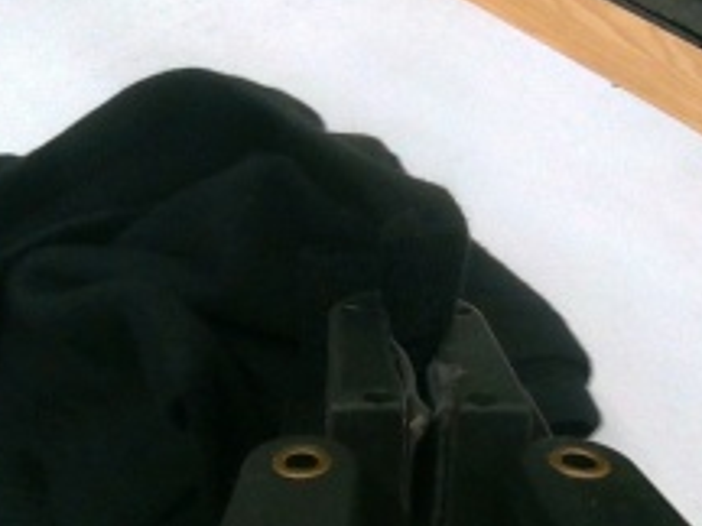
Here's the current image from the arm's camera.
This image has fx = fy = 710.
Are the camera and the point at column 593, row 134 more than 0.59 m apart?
nope
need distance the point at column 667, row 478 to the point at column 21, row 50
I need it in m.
0.289 m
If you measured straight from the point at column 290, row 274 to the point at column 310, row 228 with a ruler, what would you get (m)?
0.012 m
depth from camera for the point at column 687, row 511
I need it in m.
0.193 m
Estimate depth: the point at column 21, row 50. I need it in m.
0.296 m
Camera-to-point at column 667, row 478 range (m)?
0.199 m
